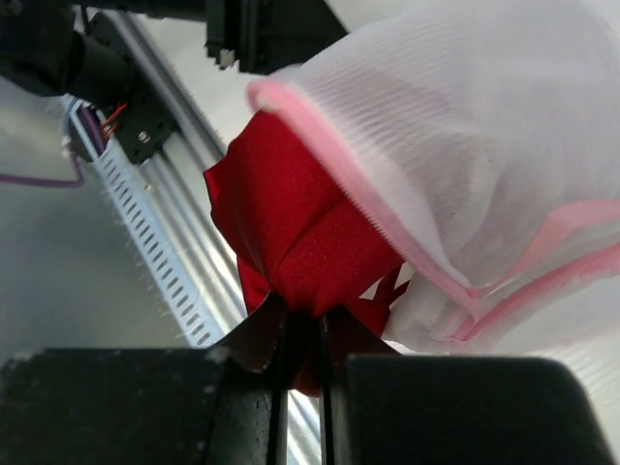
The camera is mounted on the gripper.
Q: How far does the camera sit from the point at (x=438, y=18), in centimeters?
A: 14.6 centimeters or so.
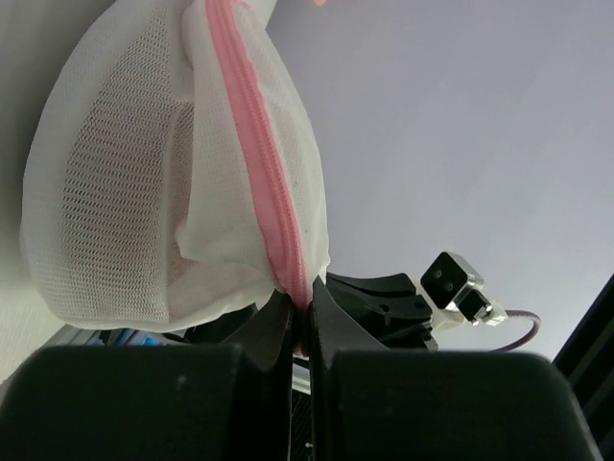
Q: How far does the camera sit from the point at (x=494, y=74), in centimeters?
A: 70.9 centimeters or so.
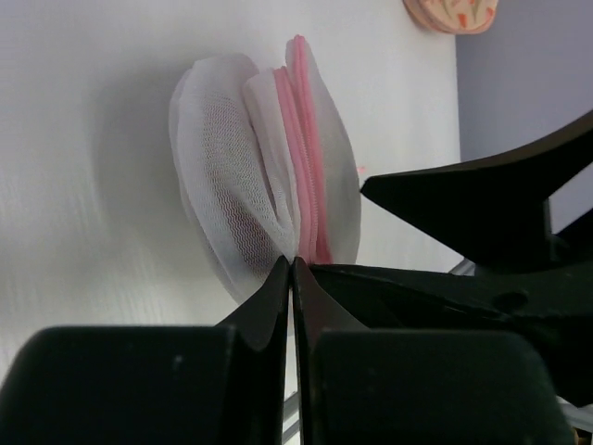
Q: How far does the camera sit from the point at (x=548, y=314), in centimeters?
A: 9.3 centimeters or so.
